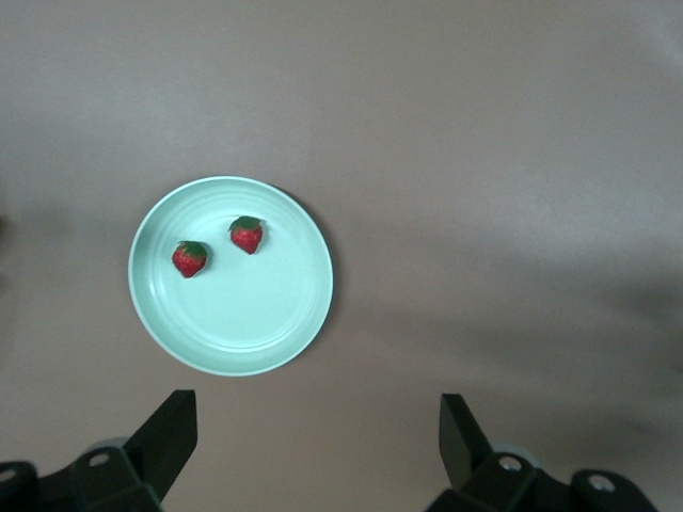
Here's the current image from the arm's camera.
**How far do the fingertips need to slide left or right to match up with the plate near (248, 314)?**
8.9 cm to the left

**Up-down offset from the TCP line to the red strawberry near (188, 258), per the wrist camera?**
4.4 cm up

**How far across, left or right, is the red strawberry near (188, 258) from the jaws?**
13.9 cm to the left

**How far should I advance the hand so its fingertips are level with the red strawberry near (188, 258)?**
around 23.4 cm

**how far ahead along the gripper direction is the plate near (248, 314)**
around 25.9 cm

